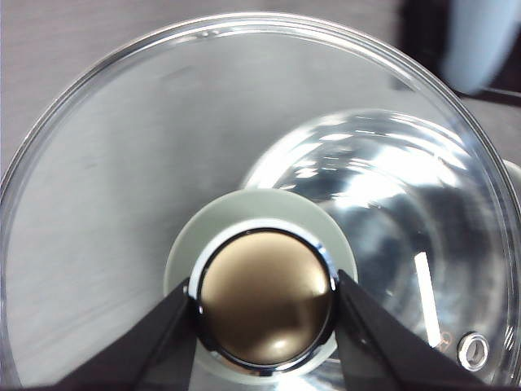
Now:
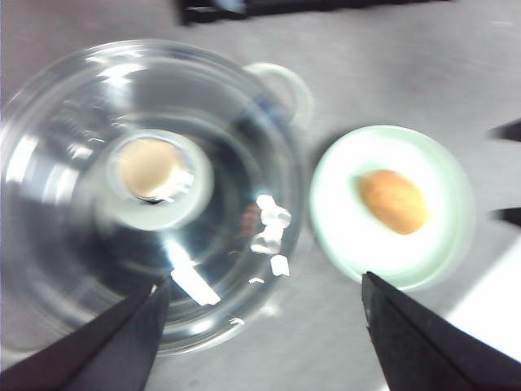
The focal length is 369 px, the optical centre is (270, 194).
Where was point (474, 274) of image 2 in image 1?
out of view
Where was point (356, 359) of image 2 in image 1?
out of view
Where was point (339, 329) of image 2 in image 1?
out of view
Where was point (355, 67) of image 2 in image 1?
out of view
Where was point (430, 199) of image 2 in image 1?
out of view
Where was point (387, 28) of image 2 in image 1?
out of view
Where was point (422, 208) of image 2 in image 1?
out of view
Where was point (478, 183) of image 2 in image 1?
out of view
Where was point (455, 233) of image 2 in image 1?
out of view
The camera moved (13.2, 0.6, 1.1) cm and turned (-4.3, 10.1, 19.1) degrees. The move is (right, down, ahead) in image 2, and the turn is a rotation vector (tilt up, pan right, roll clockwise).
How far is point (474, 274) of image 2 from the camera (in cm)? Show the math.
In image 1: out of view, so can't triangulate
Depth ≈ 48.8 cm
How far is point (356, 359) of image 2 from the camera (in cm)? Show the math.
In image 1: out of view, so can't triangulate
Depth ≈ 43.4 cm
